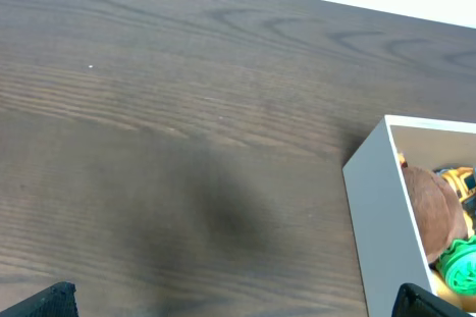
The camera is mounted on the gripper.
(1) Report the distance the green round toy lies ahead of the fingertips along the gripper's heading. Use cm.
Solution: ~15.0 cm
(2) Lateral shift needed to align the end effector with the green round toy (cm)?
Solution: Right 20.8 cm
